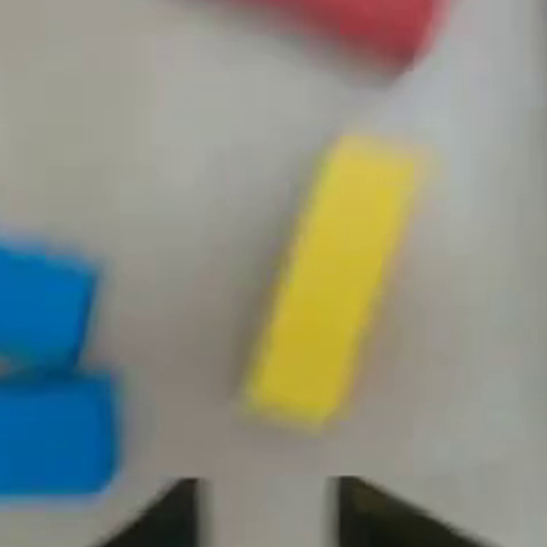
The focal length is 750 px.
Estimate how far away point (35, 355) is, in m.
0.211
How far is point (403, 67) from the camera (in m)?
0.201
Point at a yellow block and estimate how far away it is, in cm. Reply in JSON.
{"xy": [368, 180], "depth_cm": 19.6}
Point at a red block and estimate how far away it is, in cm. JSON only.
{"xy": [373, 3], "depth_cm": 18.7}
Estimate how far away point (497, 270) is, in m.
0.210
